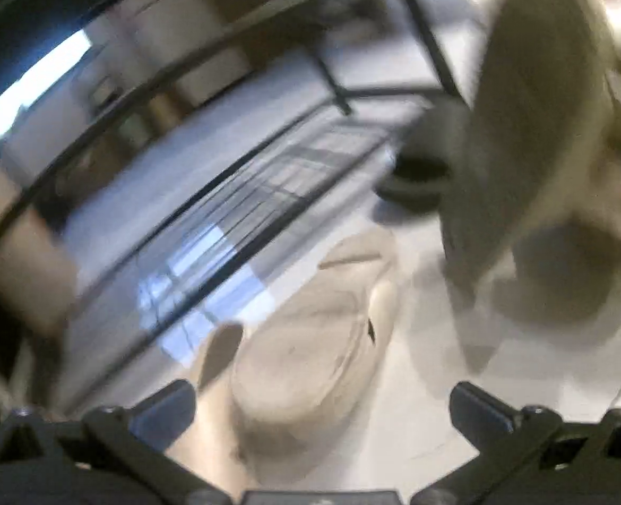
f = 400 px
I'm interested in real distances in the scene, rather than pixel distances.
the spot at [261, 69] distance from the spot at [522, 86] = 2577 millimeters
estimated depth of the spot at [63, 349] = 658 millimeters
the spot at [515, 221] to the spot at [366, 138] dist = 465 millimeters
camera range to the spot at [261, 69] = 2442 millimeters
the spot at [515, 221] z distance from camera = 215 millimeters
